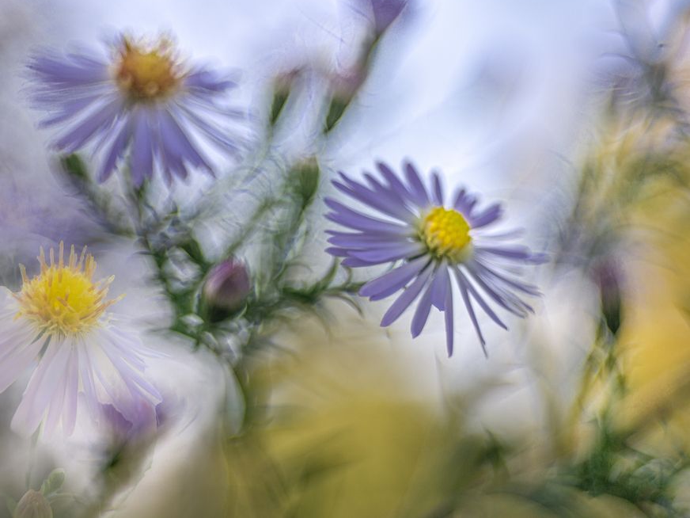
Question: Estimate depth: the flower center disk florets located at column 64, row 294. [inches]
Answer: The flower center disk florets located at column 64, row 294 sits about 5.4 inches away.

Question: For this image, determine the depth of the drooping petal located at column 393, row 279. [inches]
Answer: Around 5.5 inches.

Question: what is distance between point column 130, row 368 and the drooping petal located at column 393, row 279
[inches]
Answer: About 1.3 inches.

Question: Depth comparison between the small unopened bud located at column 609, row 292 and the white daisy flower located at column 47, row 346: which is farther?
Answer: The farther one is the small unopened bud.

